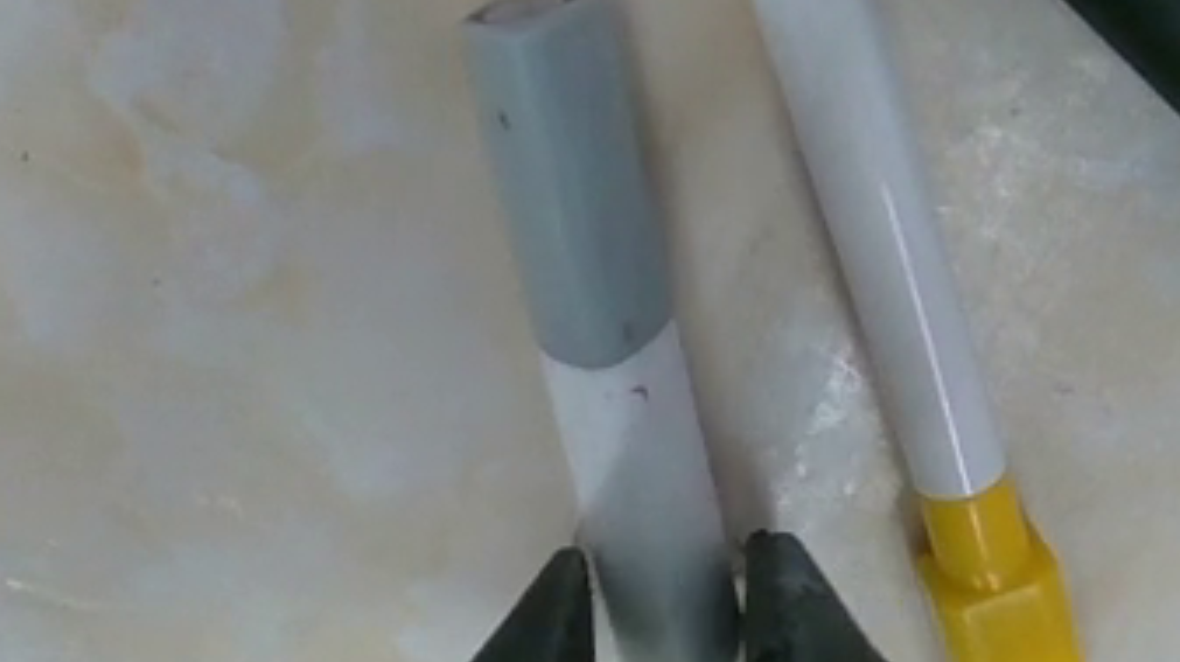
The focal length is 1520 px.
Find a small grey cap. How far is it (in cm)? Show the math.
Location: (544, 40)
Edge pixels: (497, 193), (641, 165)
Apparent span = √((641 - 497)² + (193 - 165)²) = 147 px
Actual span ≈ 1.3 cm
Depth = focal length × actual span / apparent span = 1520 × 1.3 / 147 = 13.4 cm
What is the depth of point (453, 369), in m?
0.141
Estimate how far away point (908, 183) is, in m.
0.129
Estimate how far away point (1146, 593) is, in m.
0.161
